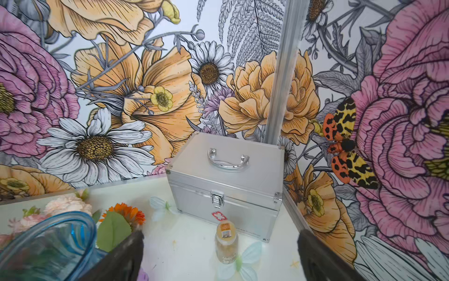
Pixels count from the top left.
- end effector tip to the metal box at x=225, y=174 distance: 24.0 cm
- gripper lateral delta to the orange flower at x=134, y=216: Left: 21.4 cm
- depth of the orange flower at x=134, y=216: 38.8 cm
